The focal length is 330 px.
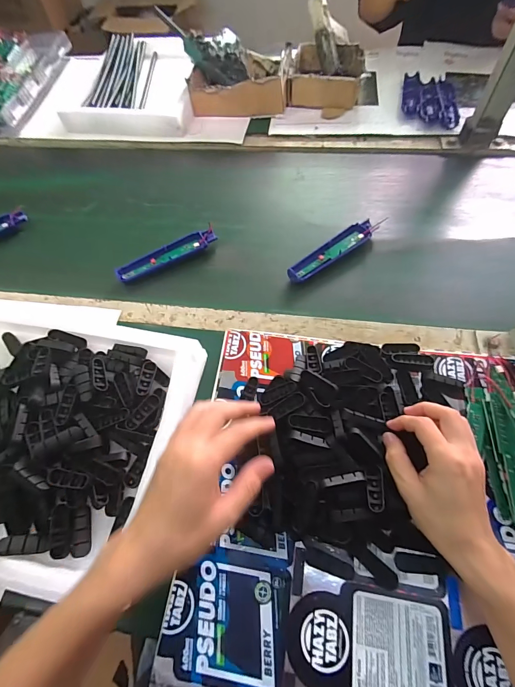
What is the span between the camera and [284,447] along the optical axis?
35.7 cm

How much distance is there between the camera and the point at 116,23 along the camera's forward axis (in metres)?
1.919

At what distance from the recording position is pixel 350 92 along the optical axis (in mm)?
709

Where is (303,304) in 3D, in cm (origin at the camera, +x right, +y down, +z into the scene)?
(7.3, -6.3, 52.3)

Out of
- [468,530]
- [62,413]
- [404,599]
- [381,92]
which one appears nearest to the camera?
[468,530]

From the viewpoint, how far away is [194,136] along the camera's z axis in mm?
744

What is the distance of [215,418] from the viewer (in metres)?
0.293

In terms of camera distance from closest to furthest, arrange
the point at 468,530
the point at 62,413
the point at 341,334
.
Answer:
the point at 468,530 → the point at 62,413 → the point at 341,334

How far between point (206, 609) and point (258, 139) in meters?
0.801

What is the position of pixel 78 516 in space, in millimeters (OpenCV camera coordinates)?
(-189, 183, 347)

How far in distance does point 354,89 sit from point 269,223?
15.23 inches

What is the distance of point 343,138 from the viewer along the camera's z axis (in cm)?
69.3

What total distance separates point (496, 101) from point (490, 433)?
58.2 cm

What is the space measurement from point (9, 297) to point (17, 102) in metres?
0.633

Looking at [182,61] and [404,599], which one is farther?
[182,61]

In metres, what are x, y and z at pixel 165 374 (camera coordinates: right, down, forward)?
(-0.119, 0.040, 0.425)

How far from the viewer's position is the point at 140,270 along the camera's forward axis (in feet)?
1.797

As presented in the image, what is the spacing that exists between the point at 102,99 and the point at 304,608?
1.021 metres

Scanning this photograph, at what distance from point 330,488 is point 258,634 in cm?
14.6

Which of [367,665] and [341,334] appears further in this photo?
[341,334]

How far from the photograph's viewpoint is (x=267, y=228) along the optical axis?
59.3 cm

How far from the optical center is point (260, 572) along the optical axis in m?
0.330

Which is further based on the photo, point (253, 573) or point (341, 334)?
point (341, 334)
